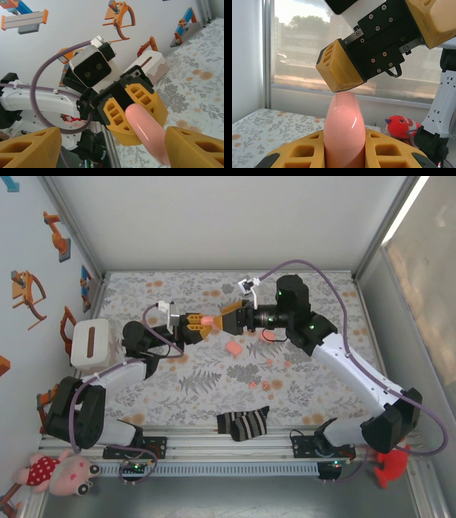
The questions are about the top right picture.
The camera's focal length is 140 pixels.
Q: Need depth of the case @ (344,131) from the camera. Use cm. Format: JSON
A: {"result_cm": 6.5}
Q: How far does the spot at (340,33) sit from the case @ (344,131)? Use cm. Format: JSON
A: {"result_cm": 75.0}
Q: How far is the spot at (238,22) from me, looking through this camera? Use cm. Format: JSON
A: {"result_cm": 61.6}
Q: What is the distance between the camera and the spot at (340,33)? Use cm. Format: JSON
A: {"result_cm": 75.8}
